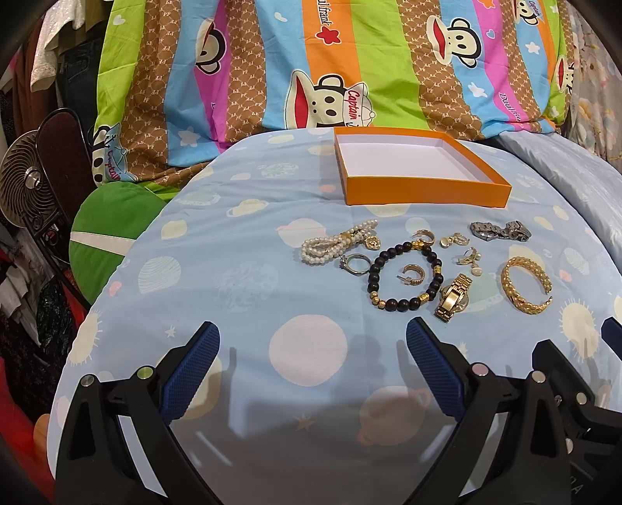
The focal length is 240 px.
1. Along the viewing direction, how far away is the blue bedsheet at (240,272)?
It's roughly 185 millimetres from the lens.
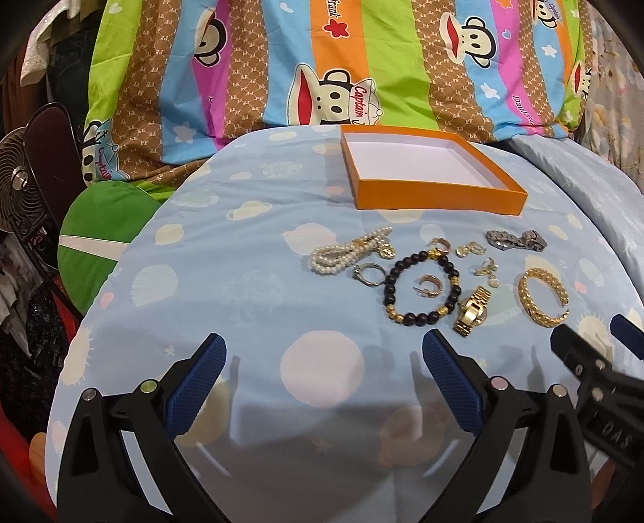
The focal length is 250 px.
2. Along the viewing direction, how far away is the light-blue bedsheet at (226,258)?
It's roughly 193 millimetres from the lens.
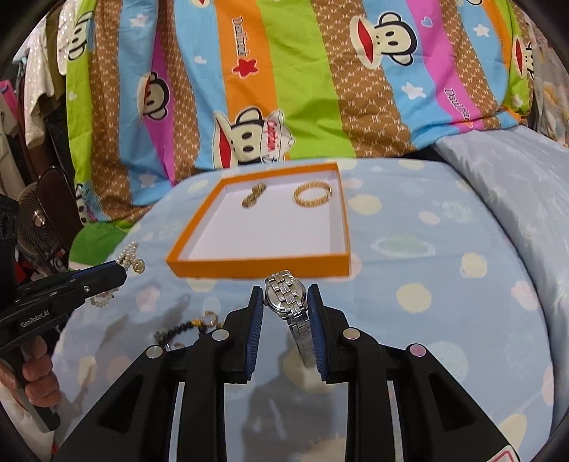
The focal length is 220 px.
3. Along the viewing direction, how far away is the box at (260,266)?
It's roughly 213 millimetres from the lens.
